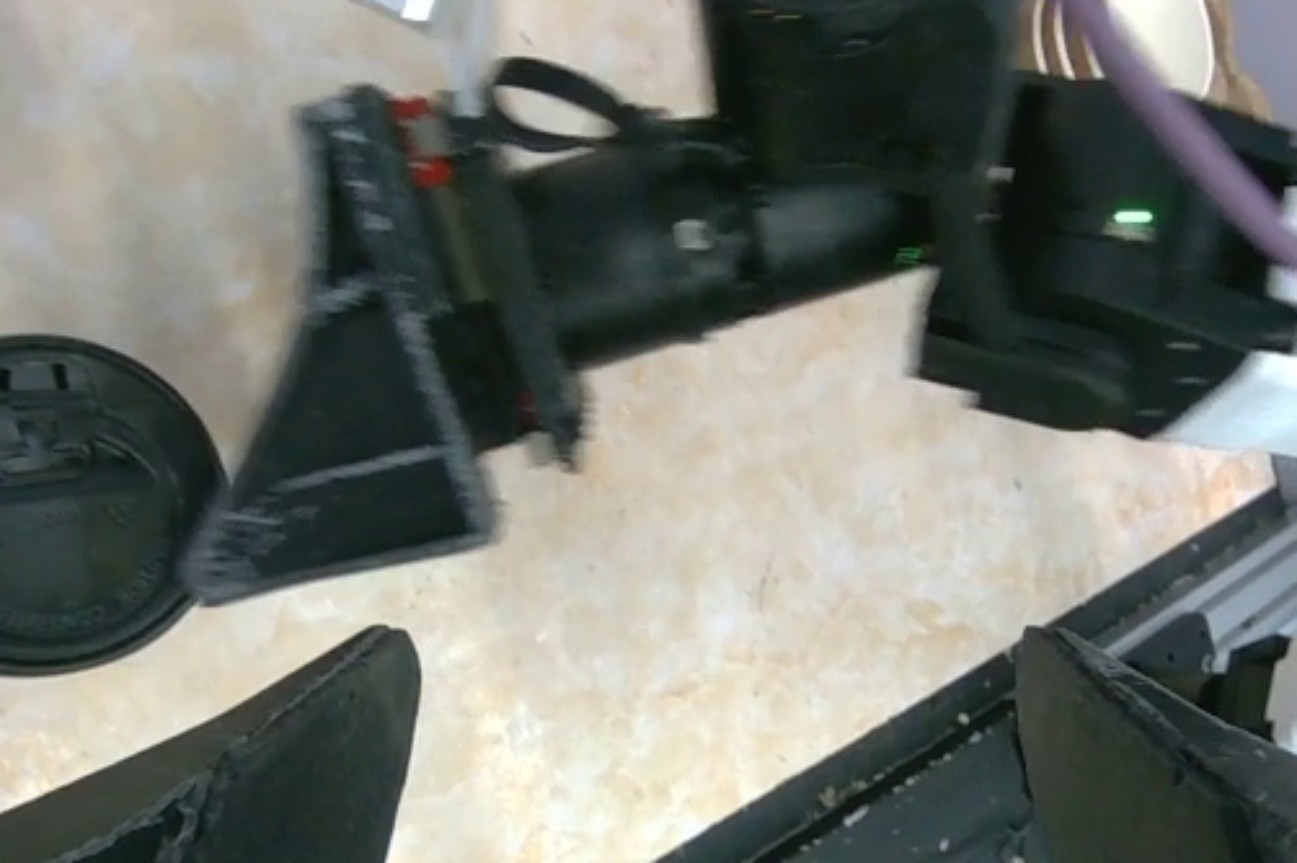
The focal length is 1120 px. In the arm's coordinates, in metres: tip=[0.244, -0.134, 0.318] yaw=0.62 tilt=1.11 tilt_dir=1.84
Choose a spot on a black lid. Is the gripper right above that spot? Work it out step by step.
Black lid: at (29, 476)
Going straight down, the gripper lands at: (232, 646)
Gap right in the picture ≈ -0.072 m
Gap up in the picture ≈ 0.043 m
Picture right, in the arm's axes = (cos(yaw), sin(yaw)) = (cos(0.62), sin(0.62)) = (0.814, 0.581)
Picture up, in the arm's axes = (-sin(yaw), cos(yaw)) = (-0.581, 0.814)
Move = gap right × picture right + gap up × picture up = -0.072 × (0.814, 0.581) + 0.043 × (-0.581, 0.814) = (-0.084, -0.007) m
New position = tip + move = (0.244, -0.134) + (-0.084, -0.007) = (0.160, -0.141) m
Length of the move = √((-0.084)² + (-0.007)²) = 0.084 m
Lined up (within 0.02 m)? 0.084 ≥ 0.02, so no
